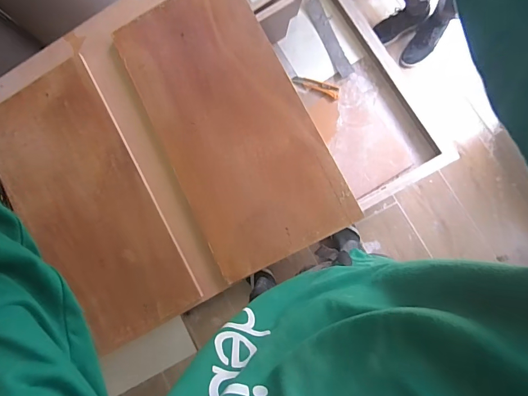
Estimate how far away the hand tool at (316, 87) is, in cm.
118.4
